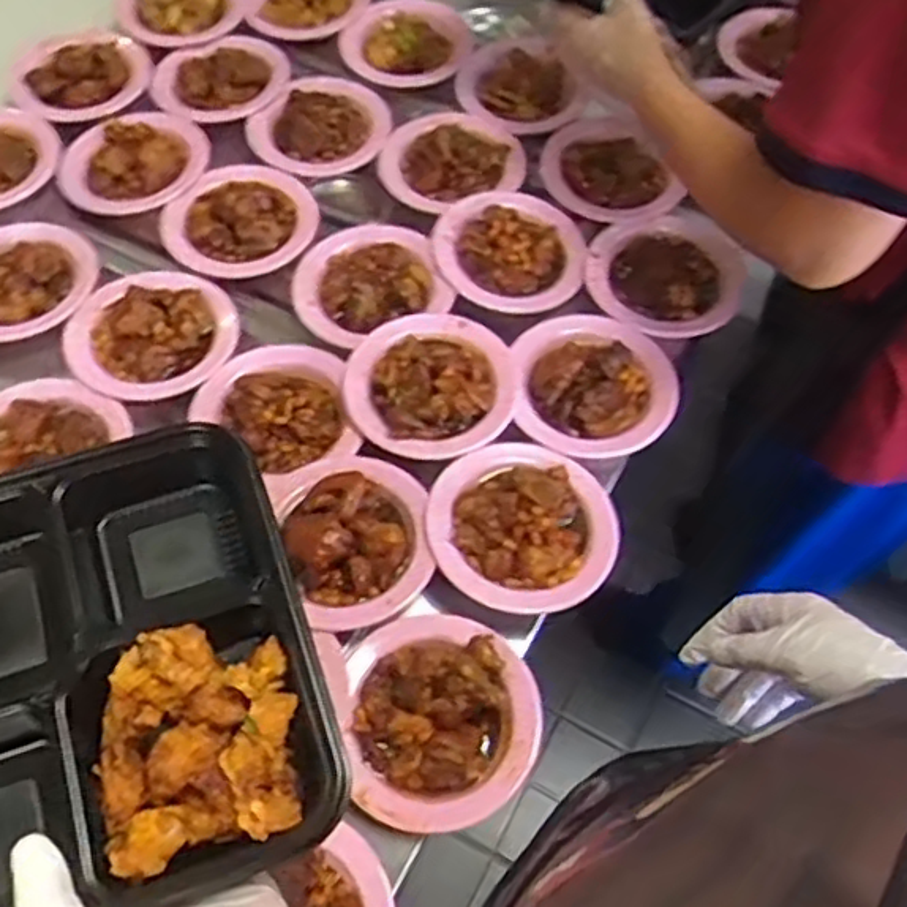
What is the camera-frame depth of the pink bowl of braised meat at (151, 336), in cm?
80.3
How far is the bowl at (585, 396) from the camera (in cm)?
79.1
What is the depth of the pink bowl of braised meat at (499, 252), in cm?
86.8
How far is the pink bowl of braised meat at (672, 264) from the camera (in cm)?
85.9
